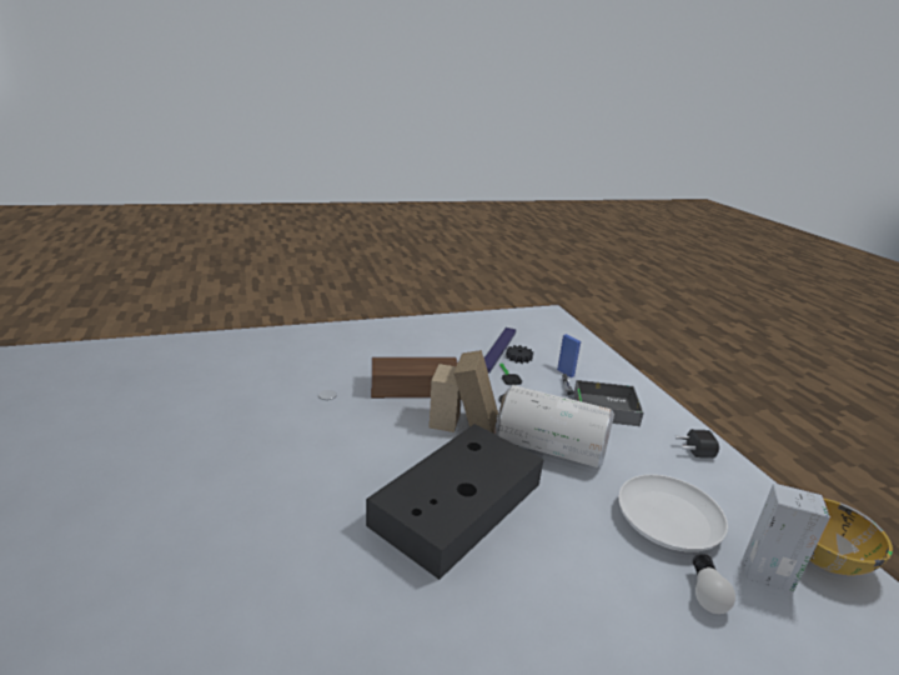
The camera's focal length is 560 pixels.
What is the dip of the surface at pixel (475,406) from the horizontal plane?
90°
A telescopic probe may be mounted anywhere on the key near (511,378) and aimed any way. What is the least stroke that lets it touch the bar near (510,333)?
0.6 cm
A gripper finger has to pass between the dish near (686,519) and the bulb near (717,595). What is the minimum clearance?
1.0 cm
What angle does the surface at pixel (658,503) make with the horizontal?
0°
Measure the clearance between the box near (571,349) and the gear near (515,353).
4.1 cm
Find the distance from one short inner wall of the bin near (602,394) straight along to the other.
7.5 cm
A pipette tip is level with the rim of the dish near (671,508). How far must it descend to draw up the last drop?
1.3 cm
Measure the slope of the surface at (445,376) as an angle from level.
2°
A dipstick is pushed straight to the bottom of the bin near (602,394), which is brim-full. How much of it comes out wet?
2.0 cm
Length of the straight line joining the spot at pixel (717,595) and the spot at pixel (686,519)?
11.1 cm
